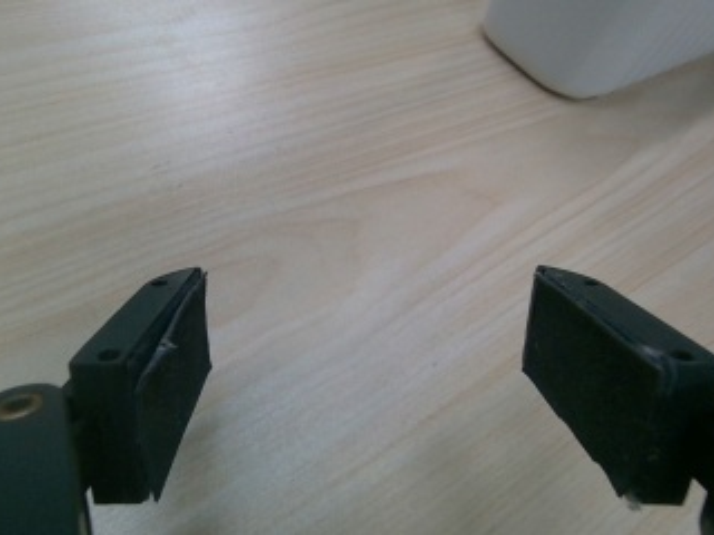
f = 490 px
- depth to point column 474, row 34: 0.233 meters.
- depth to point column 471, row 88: 0.210 meters.
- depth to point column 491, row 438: 0.130 meters.
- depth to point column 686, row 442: 0.070 meters.
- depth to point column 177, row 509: 0.105 meters.
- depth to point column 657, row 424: 0.070 meters.
